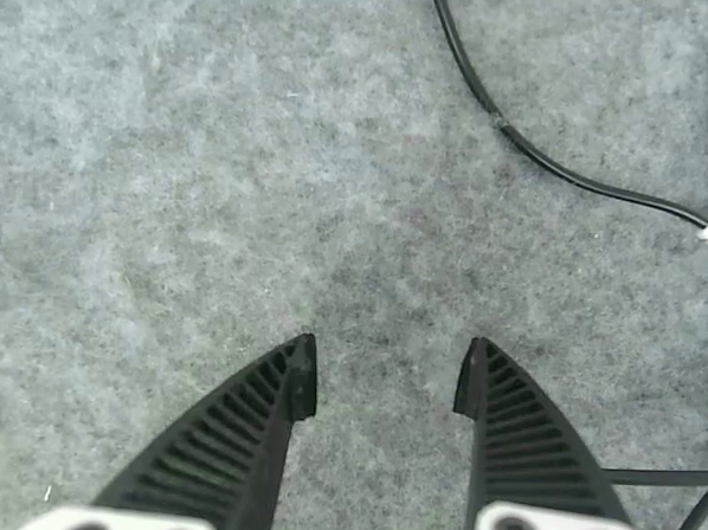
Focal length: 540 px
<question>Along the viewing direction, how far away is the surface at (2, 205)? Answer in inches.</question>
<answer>The surface at (2, 205) appears at a camera distance of 6.2 inches.</answer>
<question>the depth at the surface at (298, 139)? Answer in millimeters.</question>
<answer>Along the camera's viewing axis, the surface at (298, 139) is 163 millimeters out.</answer>
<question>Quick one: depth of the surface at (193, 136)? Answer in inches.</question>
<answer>In this image, the depth of the surface at (193, 136) is roughly 6.4 inches.</answer>
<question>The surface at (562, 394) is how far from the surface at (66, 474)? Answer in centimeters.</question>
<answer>The Euclidean distance from the surface at (66, 474) to the surface at (562, 394) measures 14.3 centimeters.</answer>
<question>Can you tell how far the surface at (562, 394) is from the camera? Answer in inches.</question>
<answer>Looking through the camera, the surface at (562, 394) is about 6.3 inches away.</answer>
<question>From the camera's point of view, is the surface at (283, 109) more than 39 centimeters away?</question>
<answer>no</answer>
